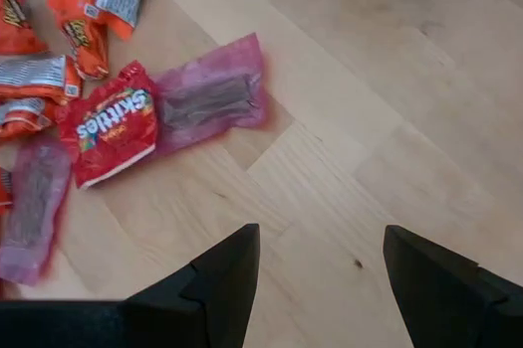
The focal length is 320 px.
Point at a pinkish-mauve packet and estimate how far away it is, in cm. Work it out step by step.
Position in the image: (43, 165)
Endpoints: (14, 282), (50, 137)
Apparent size = √((50 − 14)² + (282 − 137)²) = 149 px
Actual size ≈ 11.1 cm
Distance from the camera = focal length × actual size ÷ apparent size = 320 × 11.1 ÷ 149 = 23.8 cm
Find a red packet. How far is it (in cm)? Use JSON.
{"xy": [107, 122], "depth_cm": 23.1}
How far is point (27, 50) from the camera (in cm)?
25.2
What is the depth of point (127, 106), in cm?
23.0
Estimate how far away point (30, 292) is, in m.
0.236
